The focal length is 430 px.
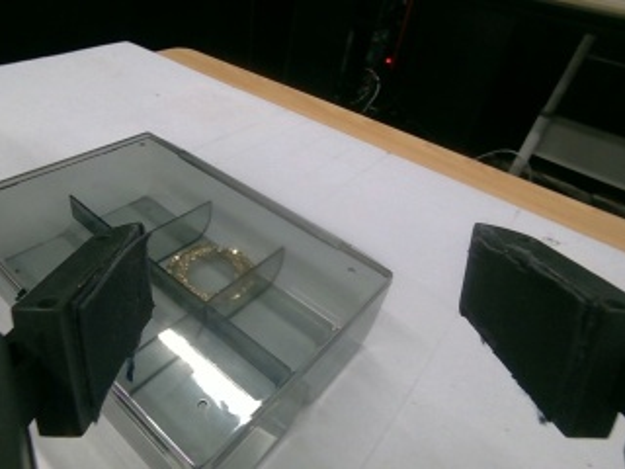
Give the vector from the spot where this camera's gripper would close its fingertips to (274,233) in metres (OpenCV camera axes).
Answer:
(-0.020, -0.007, 0.123)

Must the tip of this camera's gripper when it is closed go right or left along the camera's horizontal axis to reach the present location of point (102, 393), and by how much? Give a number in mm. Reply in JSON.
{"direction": "left", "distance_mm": 35}

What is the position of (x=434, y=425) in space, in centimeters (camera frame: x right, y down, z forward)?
(5.5, 8.7, 19.8)

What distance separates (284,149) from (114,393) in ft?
0.92

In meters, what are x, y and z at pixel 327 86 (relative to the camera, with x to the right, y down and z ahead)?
(0.050, -0.543, 1.572)

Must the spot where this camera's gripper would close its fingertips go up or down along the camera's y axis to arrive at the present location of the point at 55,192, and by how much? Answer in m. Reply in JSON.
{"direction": "up", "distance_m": 0.031}

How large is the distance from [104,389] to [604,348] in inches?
3.24

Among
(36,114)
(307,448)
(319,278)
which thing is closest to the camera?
(307,448)

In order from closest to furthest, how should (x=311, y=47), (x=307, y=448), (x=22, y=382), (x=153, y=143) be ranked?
(x=22, y=382)
(x=307, y=448)
(x=153, y=143)
(x=311, y=47)

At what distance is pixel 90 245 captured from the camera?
0.08 metres

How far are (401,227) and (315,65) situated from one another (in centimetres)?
132.1

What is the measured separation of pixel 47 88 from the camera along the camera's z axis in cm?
40.3

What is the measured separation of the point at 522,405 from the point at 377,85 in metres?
1.80

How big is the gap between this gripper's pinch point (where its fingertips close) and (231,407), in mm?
106

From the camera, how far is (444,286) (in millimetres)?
273

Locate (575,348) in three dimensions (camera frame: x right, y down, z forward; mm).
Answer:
(42, 18, 72)

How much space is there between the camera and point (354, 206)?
327 mm

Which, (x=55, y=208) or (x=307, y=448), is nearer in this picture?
(x=307, y=448)

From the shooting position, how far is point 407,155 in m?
0.45

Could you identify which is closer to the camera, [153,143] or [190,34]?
[153,143]

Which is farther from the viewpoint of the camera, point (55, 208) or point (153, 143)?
point (153, 143)

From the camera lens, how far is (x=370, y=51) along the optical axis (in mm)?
1812

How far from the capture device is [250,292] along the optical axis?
230 millimetres

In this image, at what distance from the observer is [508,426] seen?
204 mm

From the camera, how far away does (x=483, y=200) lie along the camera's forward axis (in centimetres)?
36.4

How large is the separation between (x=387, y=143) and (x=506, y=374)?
0.29m

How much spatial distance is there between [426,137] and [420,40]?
395mm
